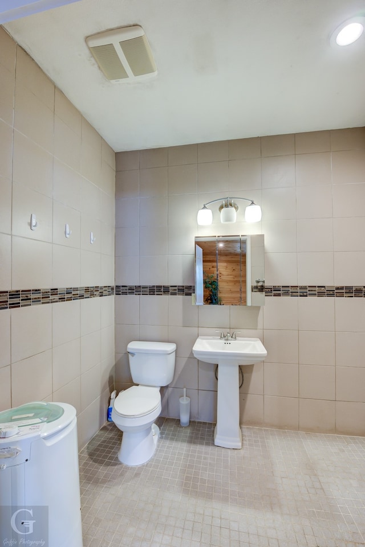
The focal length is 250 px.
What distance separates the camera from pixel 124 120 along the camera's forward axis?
6.40 feet

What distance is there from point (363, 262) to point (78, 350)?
7.63 feet

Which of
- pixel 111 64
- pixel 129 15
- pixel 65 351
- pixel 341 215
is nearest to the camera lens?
pixel 129 15

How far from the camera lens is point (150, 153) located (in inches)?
93.6

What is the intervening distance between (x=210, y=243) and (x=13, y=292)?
1.49 metres

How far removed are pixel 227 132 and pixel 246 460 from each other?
101 inches

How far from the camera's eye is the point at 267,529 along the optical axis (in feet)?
4.20

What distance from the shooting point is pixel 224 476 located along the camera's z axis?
1.62 m

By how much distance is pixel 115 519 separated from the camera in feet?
4.35

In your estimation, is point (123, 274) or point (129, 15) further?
point (123, 274)

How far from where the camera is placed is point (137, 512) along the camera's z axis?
1.37m

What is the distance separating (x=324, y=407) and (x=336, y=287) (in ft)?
3.28

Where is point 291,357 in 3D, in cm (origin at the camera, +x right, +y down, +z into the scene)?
(92, 71, 209)

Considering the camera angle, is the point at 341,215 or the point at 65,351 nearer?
the point at 65,351

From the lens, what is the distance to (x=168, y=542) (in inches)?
47.9

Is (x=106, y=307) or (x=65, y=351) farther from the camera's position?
(x=106, y=307)

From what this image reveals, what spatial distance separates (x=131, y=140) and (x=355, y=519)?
3.02m

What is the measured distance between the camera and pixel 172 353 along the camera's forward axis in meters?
2.16

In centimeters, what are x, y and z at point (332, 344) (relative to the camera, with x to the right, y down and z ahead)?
(124, 59, 204)

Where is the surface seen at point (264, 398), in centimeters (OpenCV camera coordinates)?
(71, 107, 213)

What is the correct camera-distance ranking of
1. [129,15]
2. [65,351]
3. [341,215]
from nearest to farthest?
1. [129,15]
2. [65,351]
3. [341,215]

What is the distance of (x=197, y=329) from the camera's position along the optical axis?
88.4 inches

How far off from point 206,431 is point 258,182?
2182 millimetres
